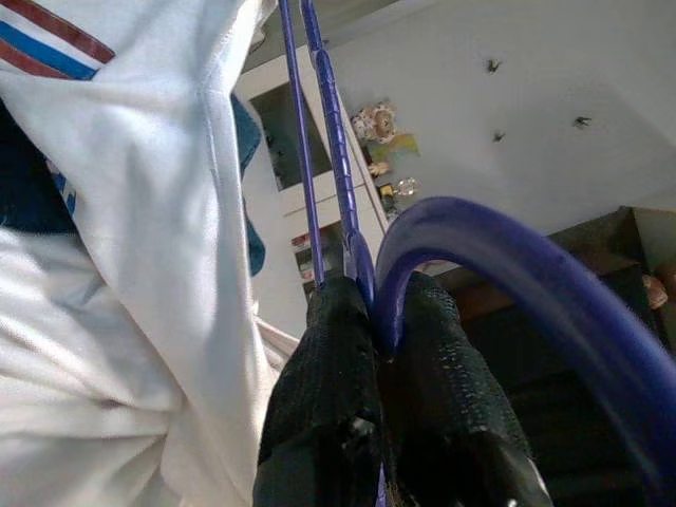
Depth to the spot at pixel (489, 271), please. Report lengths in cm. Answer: Close to 5.4 cm.
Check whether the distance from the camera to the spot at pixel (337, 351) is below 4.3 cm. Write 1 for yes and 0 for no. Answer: 0
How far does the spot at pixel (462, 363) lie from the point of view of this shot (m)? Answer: Close to 0.063 m.
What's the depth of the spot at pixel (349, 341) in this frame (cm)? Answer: 6.8 cm.
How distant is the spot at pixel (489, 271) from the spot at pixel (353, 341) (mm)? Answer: Around 25 mm.
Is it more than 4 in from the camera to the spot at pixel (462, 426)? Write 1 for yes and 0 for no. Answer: 0
